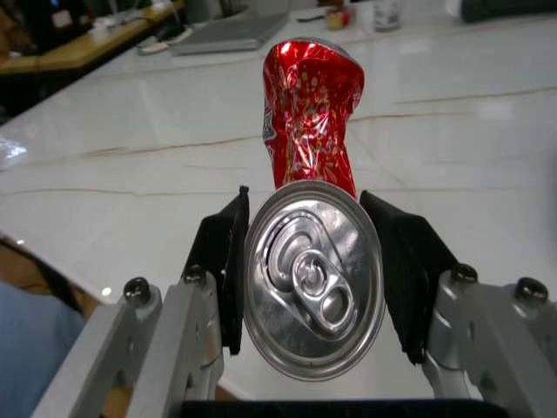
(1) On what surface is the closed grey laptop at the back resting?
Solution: On the marble-patterned table.
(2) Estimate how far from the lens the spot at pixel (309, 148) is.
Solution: 14.5 centimeters.
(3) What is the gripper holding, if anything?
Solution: A metal can with a pull tab.
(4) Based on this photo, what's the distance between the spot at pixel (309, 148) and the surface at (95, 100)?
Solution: 72.2 centimeters.
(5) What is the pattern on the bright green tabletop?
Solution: The tabletop is white, with brownish veins.
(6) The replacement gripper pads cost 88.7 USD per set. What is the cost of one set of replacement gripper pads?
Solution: One set of replacement gripper pads costs 88.7 USD.
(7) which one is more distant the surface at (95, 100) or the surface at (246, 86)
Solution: The surface at (95, 100).
